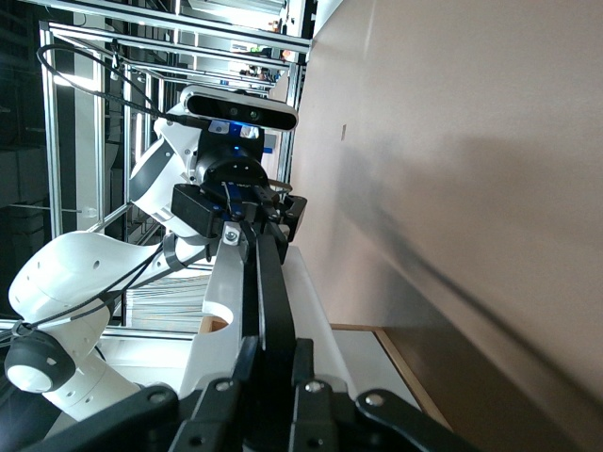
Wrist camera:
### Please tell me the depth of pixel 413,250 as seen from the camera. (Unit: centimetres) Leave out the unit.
36.7

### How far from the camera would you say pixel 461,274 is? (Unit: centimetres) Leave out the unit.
28.0

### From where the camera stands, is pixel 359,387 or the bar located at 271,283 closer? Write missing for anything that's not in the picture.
bar located at 271,283

